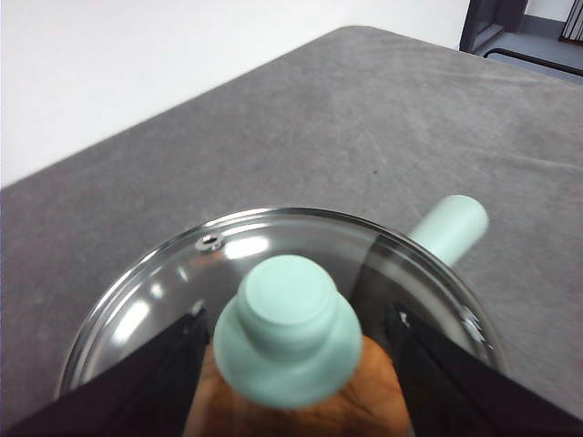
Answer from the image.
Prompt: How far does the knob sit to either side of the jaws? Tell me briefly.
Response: About 0.4cm to the left, I think.

